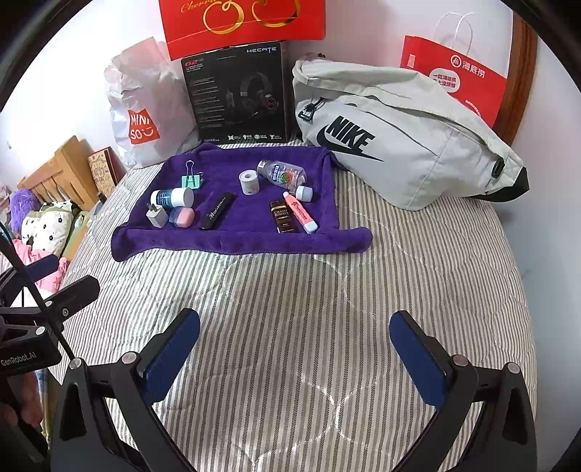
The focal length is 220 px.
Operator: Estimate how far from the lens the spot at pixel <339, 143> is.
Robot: Approximately 13.6 inches.
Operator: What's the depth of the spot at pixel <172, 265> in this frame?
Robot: Approximately 11.3 inches.
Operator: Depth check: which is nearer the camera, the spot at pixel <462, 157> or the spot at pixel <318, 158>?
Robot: The spot at pixel <462, 157>.
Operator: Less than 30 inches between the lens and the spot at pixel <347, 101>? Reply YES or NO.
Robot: YES.
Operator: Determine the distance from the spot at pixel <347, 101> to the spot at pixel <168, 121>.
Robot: Approximately 14.4 inches.
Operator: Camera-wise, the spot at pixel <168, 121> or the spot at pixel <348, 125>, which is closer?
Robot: The spot at pixel <348, 125>.
